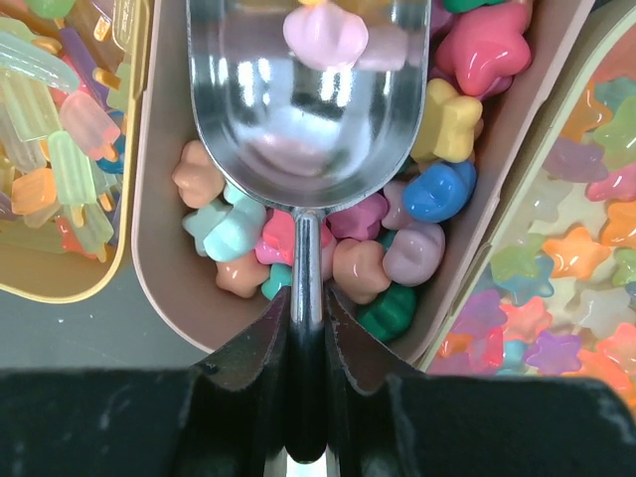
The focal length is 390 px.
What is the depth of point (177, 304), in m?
0.137
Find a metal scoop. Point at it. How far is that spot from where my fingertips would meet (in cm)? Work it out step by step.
Where the fingertips would meet: pixel (308, 294), depth: about 14.9 cm
Metal scoop: pixel (310, 141), depth: about 11.2 cm
Forward = object depth - fingertip depth = 11.2 - 14.9 = -3.7 cm
Right of the fingertips: about 0.2 cm
Down from the fingertips: about -4.9 cm
Straight-line distance = sqrt(forward^2 + right^2 + down^2) = sqrt((-3.7)^2 + 0.2^2 + (-4.9)^2) = 6.1 cm
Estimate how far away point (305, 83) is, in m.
0.107
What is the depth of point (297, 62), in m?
0.105
